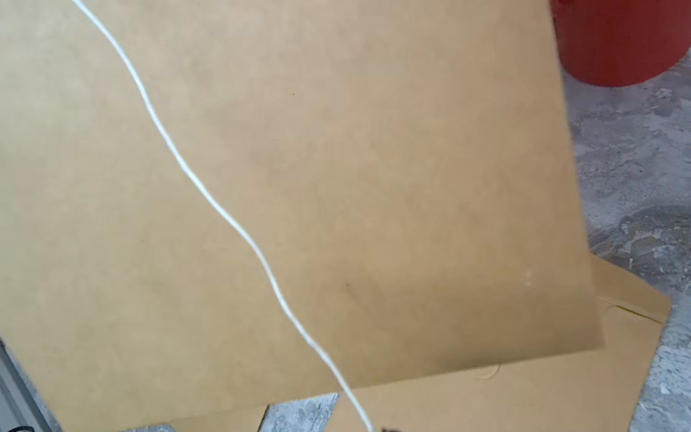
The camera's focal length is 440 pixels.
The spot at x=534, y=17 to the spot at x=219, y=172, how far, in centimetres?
Roughly 7.6cm in a straight line.

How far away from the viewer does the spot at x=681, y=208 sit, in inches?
I'd estimate 9.8in.

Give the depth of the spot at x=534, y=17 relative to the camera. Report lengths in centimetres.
The depth is 7.8cm.

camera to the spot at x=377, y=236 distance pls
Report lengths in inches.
4.0in, roughly.

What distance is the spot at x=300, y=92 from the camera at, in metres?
The depth is 0.096m.

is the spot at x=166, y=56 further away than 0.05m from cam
Yes.

